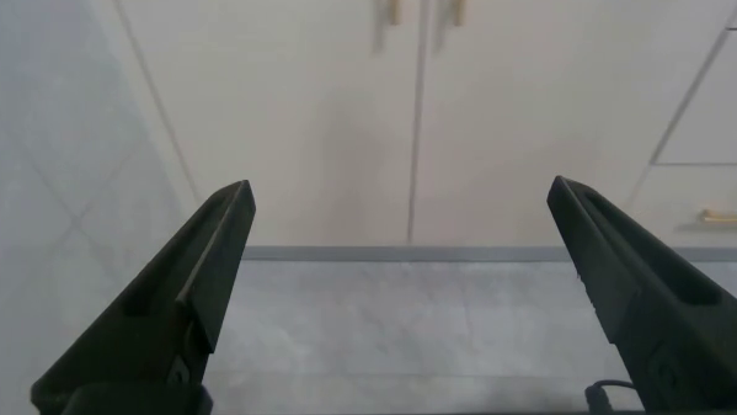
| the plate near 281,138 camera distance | not in frame |
| double cabinet doors in frame | true |
